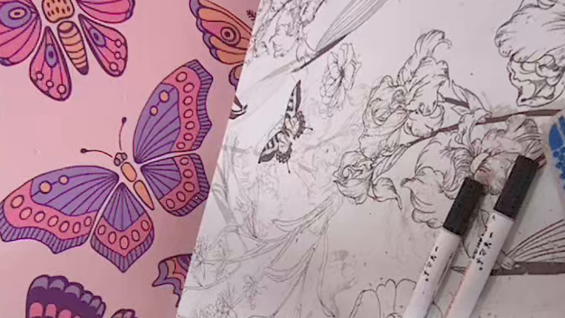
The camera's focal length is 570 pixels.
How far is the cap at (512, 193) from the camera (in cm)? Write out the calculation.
True size ≈ 3.4 cm
Edge pixels: (503, 214), (529, 158)
Size in pixels = √((529 - 503)² + (214 - 158)²) = 62 px
Distance = focal length · true size / size in pixels = 570 · 3.4 / 62 = 31.3 cm
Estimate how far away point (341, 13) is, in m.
0.529
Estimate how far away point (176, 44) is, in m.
0.698
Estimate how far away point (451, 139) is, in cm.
39.2
